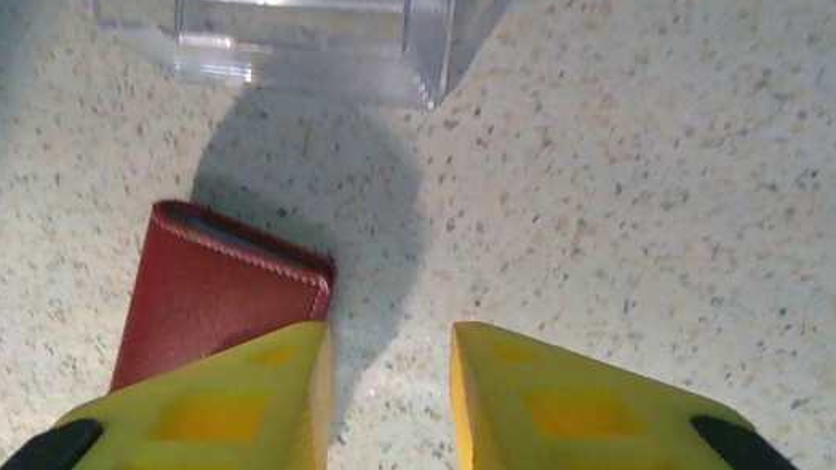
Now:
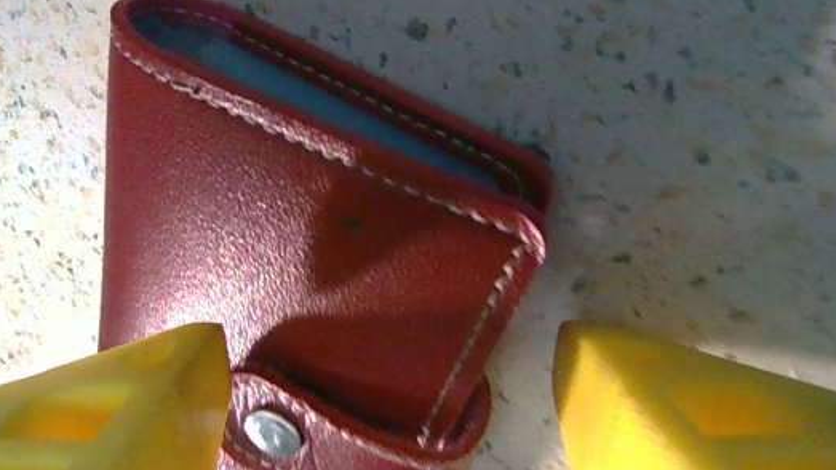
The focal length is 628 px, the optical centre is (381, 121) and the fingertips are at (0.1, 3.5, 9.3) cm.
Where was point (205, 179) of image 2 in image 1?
[193, 277]
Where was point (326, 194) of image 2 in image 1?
[246, 278]
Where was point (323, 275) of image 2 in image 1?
[245, 313]
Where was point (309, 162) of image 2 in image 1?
[239, 265]
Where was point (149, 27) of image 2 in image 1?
[166, 215]
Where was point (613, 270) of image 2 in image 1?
[363, 306]
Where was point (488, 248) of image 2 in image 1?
[308, 293]
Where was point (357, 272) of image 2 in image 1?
[259, 310]
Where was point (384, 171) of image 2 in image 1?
[270, 265]
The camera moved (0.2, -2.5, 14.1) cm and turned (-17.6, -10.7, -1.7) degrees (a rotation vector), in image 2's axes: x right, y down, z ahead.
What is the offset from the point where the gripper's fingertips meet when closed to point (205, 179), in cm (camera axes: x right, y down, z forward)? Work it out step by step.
Same point in image 1: (193, 277)
Lens distortion: small
With the camera's turn undone = (193, 277) rotated by (17.6, 10.7, 1.7) degrees = (318, 75)
Disparity in x = 318 − 205 = 113 px
Pixels from centre = 318 − 381 = -63 px
Depth = (focal length × move right − pixels from centre × move ahead) / disparity = (628 × 0.2 − (-63) × 14.1) / 113 = (125.6 − (-888.3)) / 113 = 1013.9 / 113 = 9.0 cm
Right of the camera = (x − centre x) × depth / focal length = (205 − 381) × 9.0 / 628 = -2.5 cm
Down from the camera = (y − centre y) × depth / focal length = (179 − 121) × 9.0 / 628 = 0.8 cm
From the fingertips = (right, down, depth) − fingertips = (-2.5, 0.8, 9.0) − (0.1, 3.5, 9.3) = (-2.6, -2.7, -0.3) cm
Would the fingertips close on that exact spot? no
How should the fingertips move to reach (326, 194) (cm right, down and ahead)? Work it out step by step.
Same point in image 1: (246, 278)
Lens distortion: small
With the camera's turn undone = (246, 278) rotated by (17.6, 10.7, 1.7) degrees = (367, 78)
Disparity in y = 78 − 194 = -116 px
Pixels from centre = 78 − 121 = -43 px
Depth = (focal length × move down − pixels from centre × move ahead) / disparity = (628 × (-2.5) − (-43) × 14.1) / (-116) = (-1570 − (-606.3)) / (-116) = -963.7 / (-116) = 8.3 cm
Right of the camera = (x − centre x) × depth / focal length = (326 − 381) × 8.3 / 628 = -0.7 cm
Down from the camera = (y − centre y) × depth / focal length = (194 − 121) × 8.3 / 628 = 1.0 cm
From the fingertips = (right, down, depth) − fingertips = (-0.7, 1.0, 8.3) − (0.1, 3.5, 9.3) = (-0.8, -2.5, -1.0) cm
Would the fingertips close on that exact spot? no
